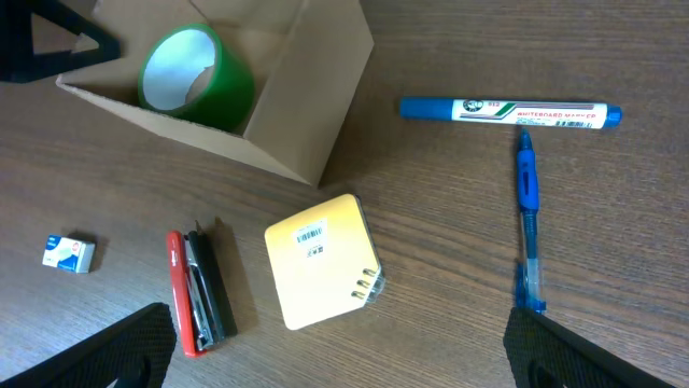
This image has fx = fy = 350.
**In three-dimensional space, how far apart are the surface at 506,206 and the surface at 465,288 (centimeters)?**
6.2 centimetres

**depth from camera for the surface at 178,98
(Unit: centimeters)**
32.8 centimetres

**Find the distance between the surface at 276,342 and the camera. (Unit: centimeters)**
26.5 centimetres

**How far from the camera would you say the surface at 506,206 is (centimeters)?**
23.5 centimetres

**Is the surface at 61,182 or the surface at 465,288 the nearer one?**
the surface at 465,288

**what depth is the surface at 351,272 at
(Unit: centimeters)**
24.3 centimetres

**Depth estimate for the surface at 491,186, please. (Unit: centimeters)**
24.1 centimetres

